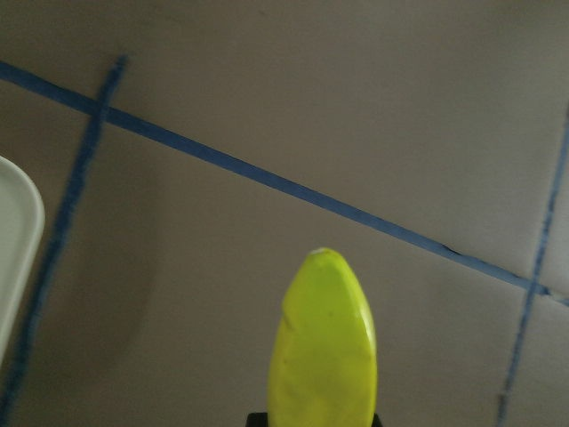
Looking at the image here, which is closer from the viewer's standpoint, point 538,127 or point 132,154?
point 132,154

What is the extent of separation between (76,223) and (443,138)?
0.922 ft

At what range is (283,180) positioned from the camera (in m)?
0.298

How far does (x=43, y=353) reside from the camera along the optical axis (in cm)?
25.1

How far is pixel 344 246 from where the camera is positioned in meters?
0.313

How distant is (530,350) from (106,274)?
0.363m

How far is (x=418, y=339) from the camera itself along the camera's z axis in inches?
13.19

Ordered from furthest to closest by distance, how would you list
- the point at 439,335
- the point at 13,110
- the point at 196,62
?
the point at 439,335, the point at 196,62, the point at 13,110

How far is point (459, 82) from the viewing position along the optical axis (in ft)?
1.126

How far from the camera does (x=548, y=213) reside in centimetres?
37.7

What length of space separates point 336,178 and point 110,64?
17.0 centimetres

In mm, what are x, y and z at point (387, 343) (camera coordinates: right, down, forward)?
(81, 101, 326)

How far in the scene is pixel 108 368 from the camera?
0.264 metres

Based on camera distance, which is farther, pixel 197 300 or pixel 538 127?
pixel 538 127

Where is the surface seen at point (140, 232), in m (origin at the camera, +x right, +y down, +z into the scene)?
(-0.094, 0.011, 0.268)

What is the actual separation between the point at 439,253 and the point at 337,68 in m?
0.169

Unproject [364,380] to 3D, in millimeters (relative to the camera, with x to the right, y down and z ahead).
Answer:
(24, 50, 127)

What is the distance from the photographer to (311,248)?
30.5 centimetres

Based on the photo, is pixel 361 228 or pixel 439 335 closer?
pixel 361 228

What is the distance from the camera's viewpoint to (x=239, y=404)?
0.953ft

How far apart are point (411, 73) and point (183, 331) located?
0.260m

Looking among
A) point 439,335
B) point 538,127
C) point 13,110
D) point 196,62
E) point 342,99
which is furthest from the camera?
point 538,127

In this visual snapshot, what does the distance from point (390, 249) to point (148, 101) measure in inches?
8.16
